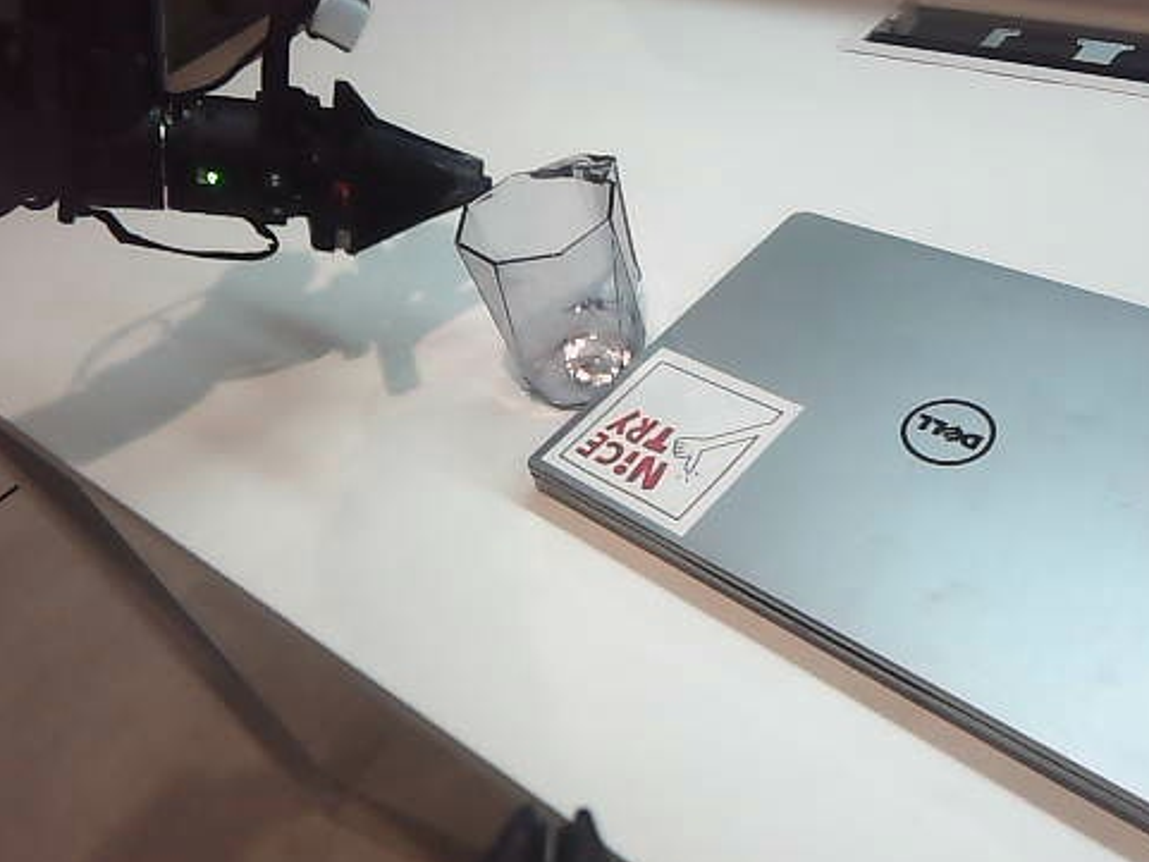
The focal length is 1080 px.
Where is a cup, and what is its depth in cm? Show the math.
Pixel: (560, 294)
Edge pixels: (483, 302), (639, 269)
Span in the image = sqrt((639 - 483)^2 + (302 - 269)^2) = 159 px
Real span: about 8.1 cm
Distance from the camera = focal length * real span / span in the image = 1080 * 8.1 / 159 = 55.0 cm
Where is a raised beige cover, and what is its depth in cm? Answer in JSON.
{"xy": [1147, 22], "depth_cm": 72.8}
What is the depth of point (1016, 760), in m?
0.389
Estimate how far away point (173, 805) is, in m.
1.388
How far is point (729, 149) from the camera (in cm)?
71.9
